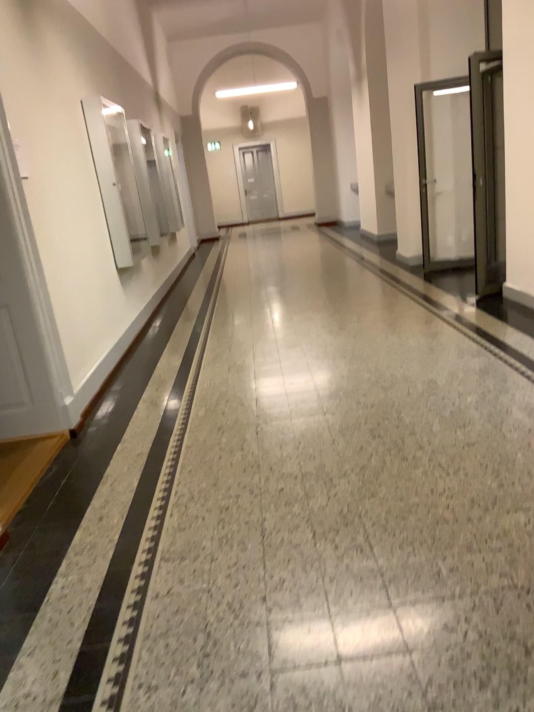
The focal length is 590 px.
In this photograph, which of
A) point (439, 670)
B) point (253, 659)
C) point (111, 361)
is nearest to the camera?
point (439, 670)

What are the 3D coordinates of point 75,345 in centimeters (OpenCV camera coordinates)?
(-136, -6, 418)

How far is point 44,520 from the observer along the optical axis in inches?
105

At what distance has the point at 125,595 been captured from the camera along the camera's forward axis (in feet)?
6.93

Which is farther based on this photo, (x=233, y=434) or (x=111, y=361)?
(x=111, y=361)

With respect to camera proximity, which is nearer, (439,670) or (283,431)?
(439,670)

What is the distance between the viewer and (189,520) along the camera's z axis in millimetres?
2537

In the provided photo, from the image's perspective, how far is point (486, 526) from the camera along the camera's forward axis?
2.23 m

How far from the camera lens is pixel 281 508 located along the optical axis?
8.29 ft

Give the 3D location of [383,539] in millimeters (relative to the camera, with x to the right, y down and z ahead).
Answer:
(435, 697, 2230)

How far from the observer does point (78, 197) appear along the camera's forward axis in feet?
15.3

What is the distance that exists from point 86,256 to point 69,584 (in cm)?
303

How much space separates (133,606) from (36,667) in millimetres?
345

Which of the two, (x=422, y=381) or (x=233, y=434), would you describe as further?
(x=422, y=381)

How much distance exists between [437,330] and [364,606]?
314cm

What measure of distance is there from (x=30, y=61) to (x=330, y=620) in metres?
3.95

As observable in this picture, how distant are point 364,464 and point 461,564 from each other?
0.82 meters

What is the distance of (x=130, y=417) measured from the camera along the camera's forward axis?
3791mm

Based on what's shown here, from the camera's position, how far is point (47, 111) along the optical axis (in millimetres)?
4191

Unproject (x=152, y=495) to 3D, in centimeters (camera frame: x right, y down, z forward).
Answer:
(-54, 66, 279)

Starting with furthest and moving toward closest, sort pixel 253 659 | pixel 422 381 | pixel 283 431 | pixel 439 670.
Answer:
pixel 422 381 > pixel 283 431 > pixel 253 659 > pixel 439 670

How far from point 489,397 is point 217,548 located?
6.17 ft

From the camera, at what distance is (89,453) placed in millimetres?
3330
